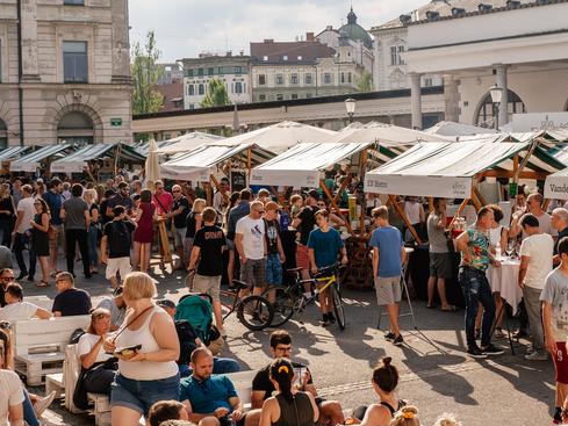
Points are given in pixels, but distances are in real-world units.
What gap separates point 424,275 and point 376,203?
18.8 ft

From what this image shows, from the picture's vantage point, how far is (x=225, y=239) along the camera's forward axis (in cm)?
1555

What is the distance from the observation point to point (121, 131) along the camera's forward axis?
55002mm

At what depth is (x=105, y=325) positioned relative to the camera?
10.2 m

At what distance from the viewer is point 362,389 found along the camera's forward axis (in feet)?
36.4

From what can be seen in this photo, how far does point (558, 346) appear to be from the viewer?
864 cm

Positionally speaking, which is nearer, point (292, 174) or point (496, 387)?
point (496, 387)

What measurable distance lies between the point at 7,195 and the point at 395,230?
13927 millimetres

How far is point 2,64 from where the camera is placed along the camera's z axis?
53.7m

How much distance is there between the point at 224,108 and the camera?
195 ft

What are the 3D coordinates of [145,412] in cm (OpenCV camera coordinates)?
(-113, 166, 844)

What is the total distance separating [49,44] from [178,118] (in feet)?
37.1

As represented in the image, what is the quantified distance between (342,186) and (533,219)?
9686 millimetres

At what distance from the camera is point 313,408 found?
25.1 feet

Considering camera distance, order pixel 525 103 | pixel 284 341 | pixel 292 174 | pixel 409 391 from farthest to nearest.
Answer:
pixel 525 103, pixel 292 174, pixel 409 391, pixel 284 341

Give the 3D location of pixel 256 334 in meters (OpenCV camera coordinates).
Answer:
(-0.39, 1.84, 14.96)

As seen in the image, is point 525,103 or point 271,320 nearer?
point 271,320

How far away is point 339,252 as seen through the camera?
15651 mm

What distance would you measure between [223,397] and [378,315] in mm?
7509

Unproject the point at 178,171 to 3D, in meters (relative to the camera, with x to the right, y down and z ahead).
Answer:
(-2.65, -1.08, 25.62)

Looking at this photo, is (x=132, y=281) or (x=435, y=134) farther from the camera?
(x=435, y=134)

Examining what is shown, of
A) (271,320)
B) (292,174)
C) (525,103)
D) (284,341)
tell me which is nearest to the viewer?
(284,341)

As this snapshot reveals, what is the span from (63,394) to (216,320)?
11.7 feet
